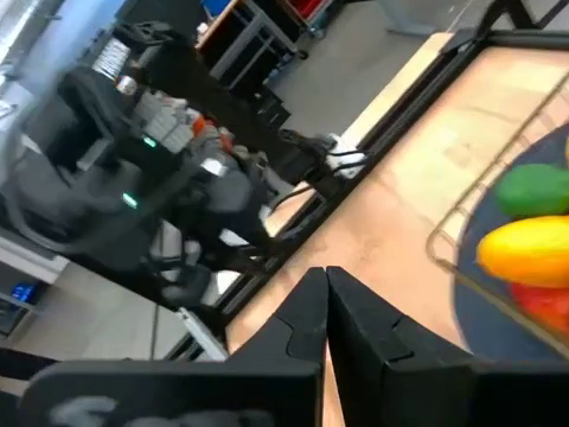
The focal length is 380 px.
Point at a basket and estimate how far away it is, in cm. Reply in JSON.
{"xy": [549, 125], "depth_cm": 48.1}
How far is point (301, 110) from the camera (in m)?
3.427
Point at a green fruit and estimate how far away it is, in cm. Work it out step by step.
Location: (538, 190)
Opposite edges: (536, 163), (540, 214)
Apparent span = √((540 - 536)² + (214 - 163)²) = 51 px
Physical span ≈ 4.4 cm
Depth = focal length · physical span / apparent span = 380 · 4.4 / 51 = 32.8 cm
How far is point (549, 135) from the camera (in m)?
0.472
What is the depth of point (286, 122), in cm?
353.2
